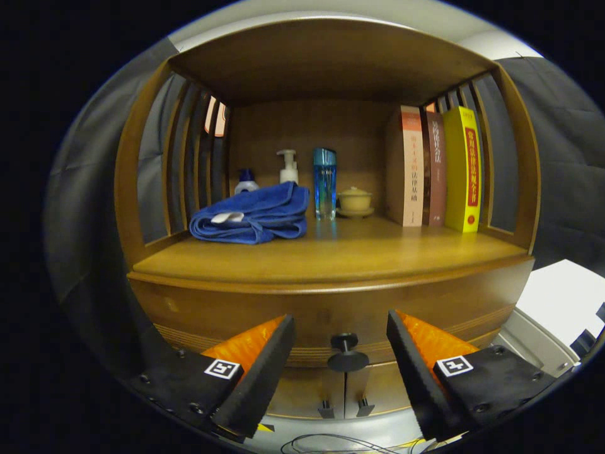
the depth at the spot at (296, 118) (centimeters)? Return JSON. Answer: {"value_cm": 47.6}
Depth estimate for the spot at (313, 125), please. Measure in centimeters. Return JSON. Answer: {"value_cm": 47.7}
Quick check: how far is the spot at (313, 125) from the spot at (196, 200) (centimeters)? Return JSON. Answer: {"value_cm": 35.0}
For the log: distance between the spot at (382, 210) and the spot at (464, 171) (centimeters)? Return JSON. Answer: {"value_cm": 25.6}
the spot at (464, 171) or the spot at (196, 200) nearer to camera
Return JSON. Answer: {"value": "spot at (464, 171)"}
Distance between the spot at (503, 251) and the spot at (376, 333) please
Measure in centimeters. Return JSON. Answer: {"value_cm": 21.1}
